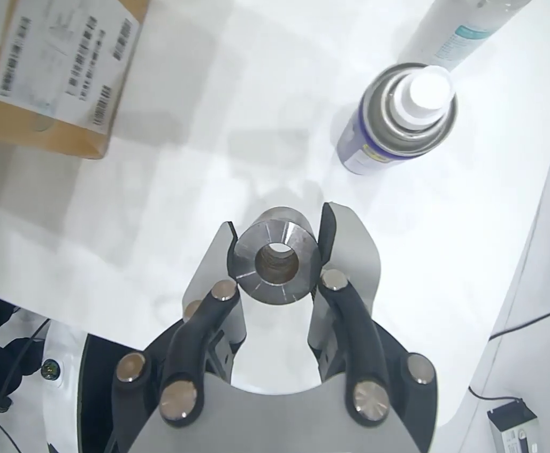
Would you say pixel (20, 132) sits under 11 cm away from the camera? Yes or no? No
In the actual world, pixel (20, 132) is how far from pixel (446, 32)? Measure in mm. The 3D distance between pixel (20, 132) and pixel (446, 32) comes to 263 mm.
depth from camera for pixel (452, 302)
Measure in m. Measured from the camera, pixel (452, 302) is 0.210 m away.
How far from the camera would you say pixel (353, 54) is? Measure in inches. The estimated depth of pixel (353, 54) from the camera is 7.7 in.
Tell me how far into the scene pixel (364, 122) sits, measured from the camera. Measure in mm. Looking through the camera, pixel (364, 122) is about 118 mm away.
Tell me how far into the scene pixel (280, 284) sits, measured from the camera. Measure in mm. The z-distance from the camera to pixel (280, 284) is 107 mm.
